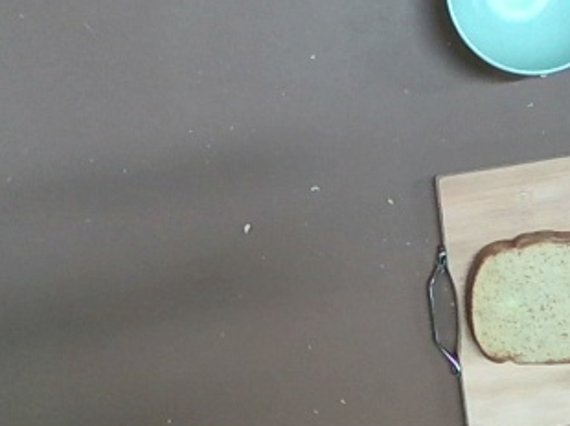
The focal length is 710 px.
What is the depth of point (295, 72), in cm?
57.6
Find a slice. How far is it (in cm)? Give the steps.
Pixel: (550, 296)
Opposite edges: (554, 232), (554, 362)
Span in the image = 362 - 232 = 130 px
Physical span ≈ 11.4 cm
Depth = focal length * physical span / span in the image = 710 * 11.4 / 130 = 62.3 cm
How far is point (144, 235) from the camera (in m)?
0.601
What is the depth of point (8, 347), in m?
0.620
